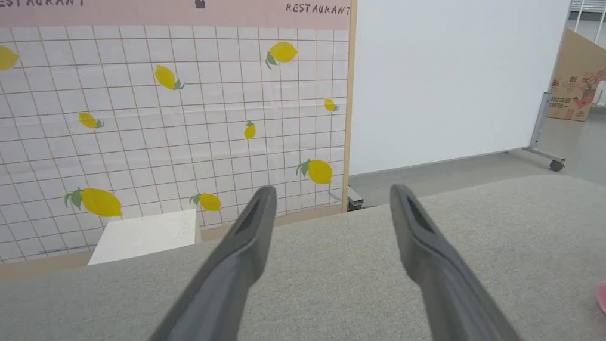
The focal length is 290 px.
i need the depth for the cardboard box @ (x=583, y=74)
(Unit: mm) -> 1872 millimetres
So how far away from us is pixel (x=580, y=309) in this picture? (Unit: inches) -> 9.6 inches
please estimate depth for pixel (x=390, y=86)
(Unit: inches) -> 40.0 inches
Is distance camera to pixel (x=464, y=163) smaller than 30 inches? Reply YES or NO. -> NO
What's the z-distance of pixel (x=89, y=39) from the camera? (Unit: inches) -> 22.9 inches
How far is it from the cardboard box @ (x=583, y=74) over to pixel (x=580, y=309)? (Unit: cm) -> 246.8 centimetres
